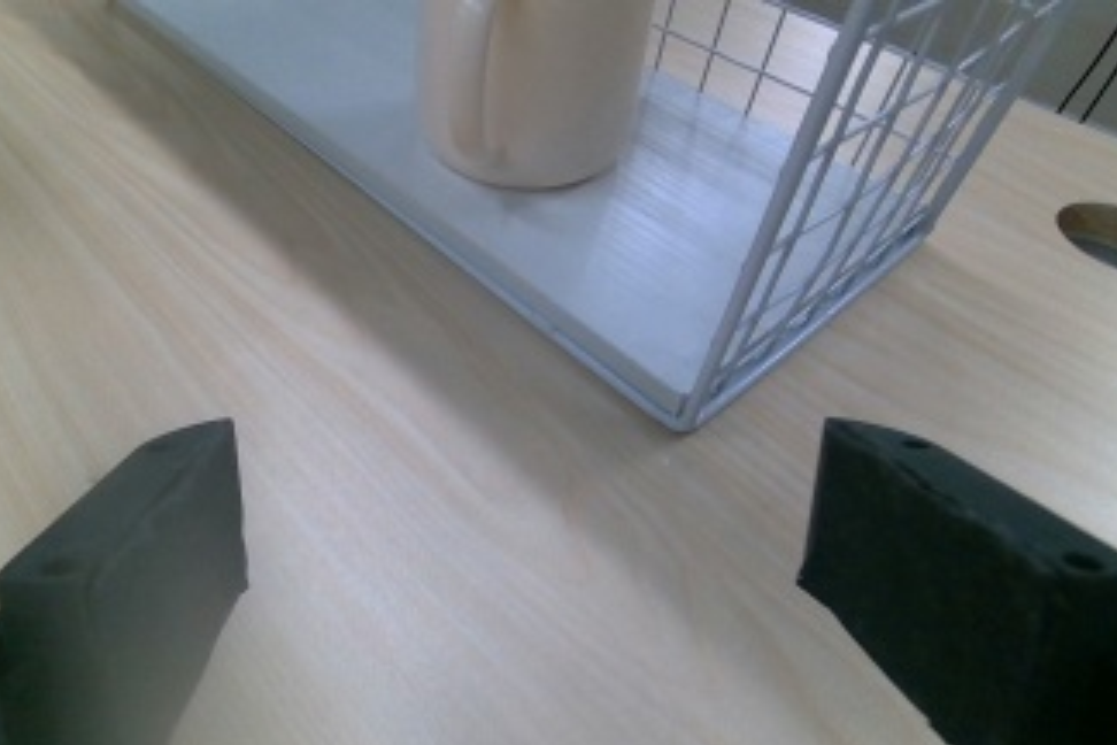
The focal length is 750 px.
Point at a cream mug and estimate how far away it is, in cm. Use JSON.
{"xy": [529, 63], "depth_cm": 23.9}
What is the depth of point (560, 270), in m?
0.253
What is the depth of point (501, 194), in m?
0.280
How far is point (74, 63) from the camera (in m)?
0.363
